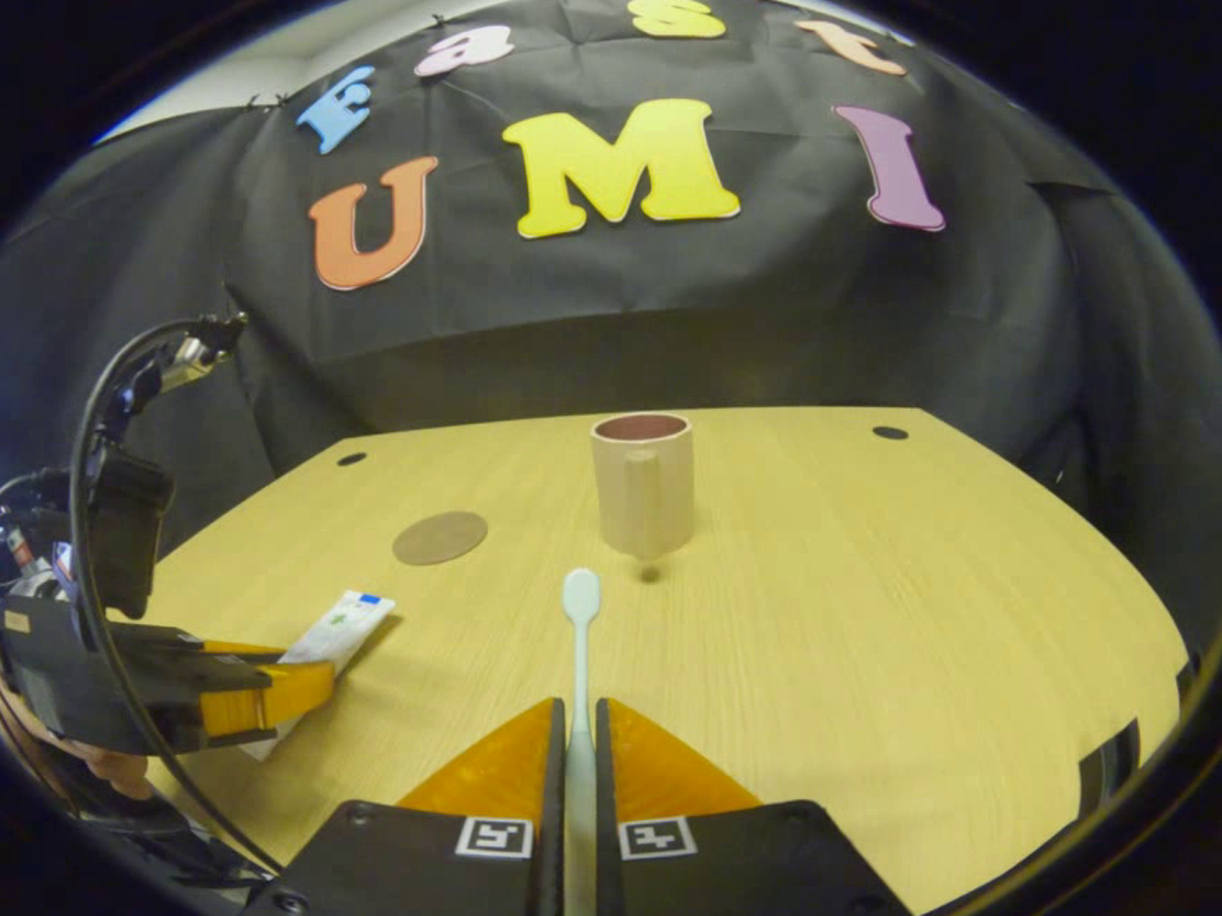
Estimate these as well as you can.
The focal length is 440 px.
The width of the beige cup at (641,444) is 2.8 in.
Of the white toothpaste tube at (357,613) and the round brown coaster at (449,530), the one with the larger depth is the round brown coaster.
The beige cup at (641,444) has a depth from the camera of 11.2 in.
